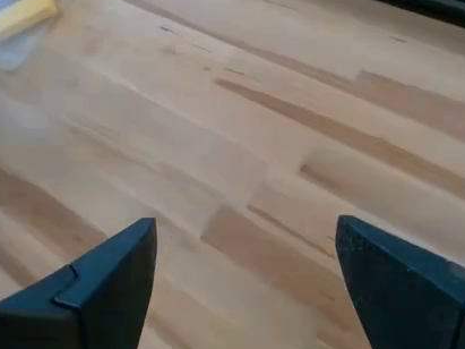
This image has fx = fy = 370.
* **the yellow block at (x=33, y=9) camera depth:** 432 mm.
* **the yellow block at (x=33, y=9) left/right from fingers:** 229 mm to the left.
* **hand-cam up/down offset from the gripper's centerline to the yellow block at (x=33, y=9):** 80 mm up.
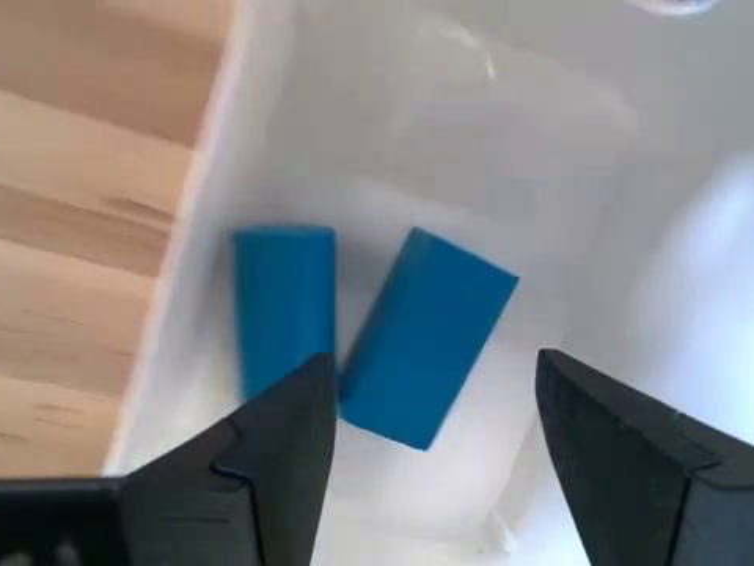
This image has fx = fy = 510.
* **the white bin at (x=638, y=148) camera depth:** 178 mm.
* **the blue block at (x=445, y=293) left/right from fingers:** 4 mm to the right.
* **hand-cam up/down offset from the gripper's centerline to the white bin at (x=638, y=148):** 38 mm up.
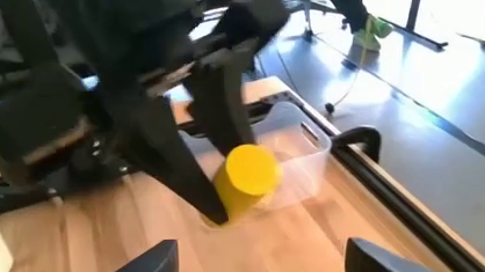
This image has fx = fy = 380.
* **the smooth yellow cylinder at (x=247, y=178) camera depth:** 203 mm.
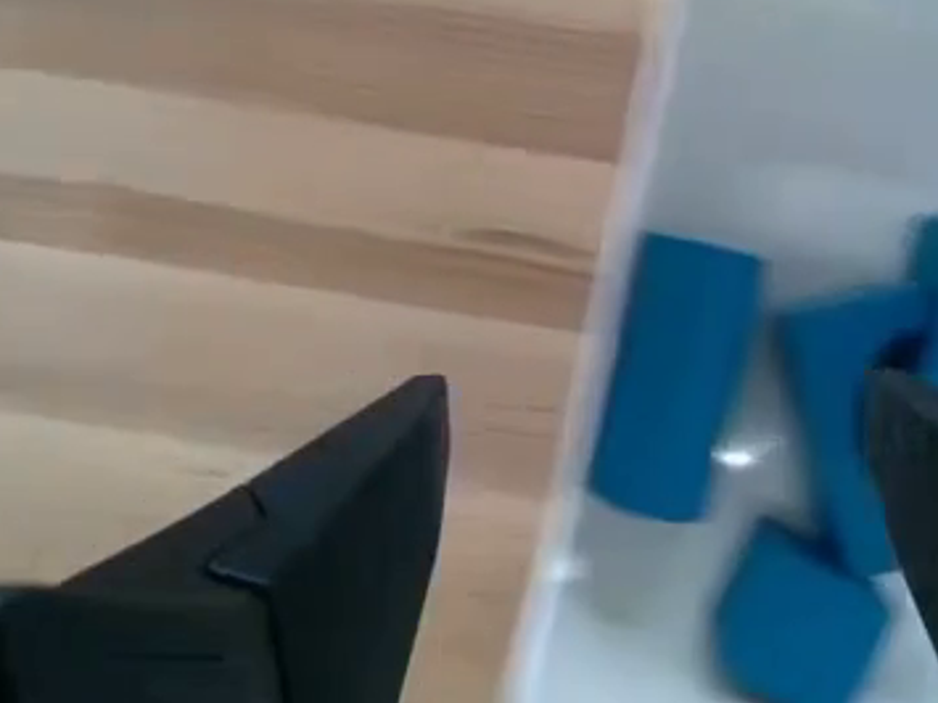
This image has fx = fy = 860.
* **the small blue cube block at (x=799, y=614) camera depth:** 189 mm.
